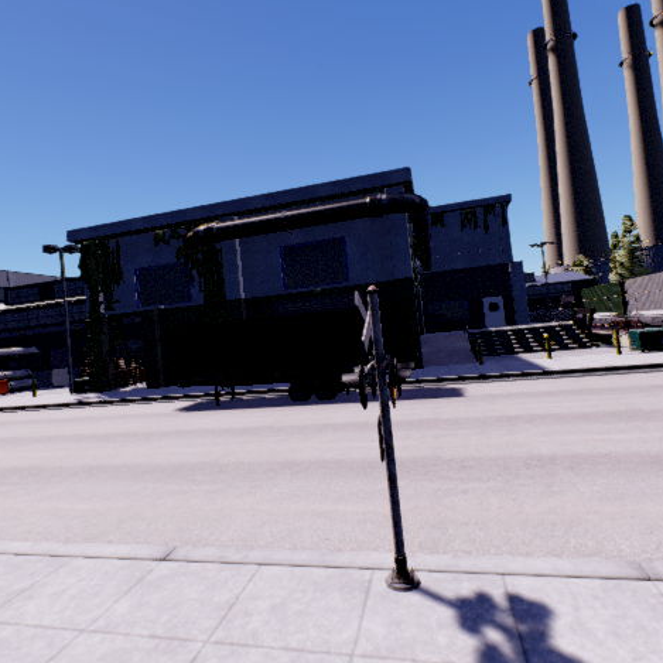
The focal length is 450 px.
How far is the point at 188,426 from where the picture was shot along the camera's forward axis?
608 inches

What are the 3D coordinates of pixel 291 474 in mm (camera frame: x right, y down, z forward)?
(-814, 2836, 9144)

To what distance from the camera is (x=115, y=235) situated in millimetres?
28067

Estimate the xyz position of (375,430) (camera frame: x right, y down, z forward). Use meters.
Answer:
(1.14, 2.63, 12.32)

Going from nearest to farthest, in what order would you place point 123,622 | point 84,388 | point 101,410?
point 123,622 < point 101,410 < point 84,388

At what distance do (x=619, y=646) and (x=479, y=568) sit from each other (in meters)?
1.30

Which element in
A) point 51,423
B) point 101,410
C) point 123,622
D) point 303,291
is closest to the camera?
point 123,622

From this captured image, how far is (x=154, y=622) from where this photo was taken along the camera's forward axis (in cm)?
421

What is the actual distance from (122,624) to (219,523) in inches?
110

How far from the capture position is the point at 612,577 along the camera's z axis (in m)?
4.37

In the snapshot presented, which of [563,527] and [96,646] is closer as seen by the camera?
[96,646]

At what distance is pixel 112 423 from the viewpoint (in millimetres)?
17564

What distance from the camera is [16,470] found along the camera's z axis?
1148 cm

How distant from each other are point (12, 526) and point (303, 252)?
20.6 metres

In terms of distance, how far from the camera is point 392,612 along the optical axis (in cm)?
411

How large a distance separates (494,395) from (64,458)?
44.5 feet

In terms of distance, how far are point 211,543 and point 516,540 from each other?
13.1ft

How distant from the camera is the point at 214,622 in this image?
163 inches

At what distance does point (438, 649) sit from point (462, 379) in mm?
16792

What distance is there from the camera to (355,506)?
7229 millimetres

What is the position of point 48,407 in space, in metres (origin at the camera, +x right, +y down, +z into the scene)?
(-15.67, 4.19, 24.49)

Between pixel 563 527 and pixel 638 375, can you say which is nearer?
pixel 563 527

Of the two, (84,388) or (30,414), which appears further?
(84,388)
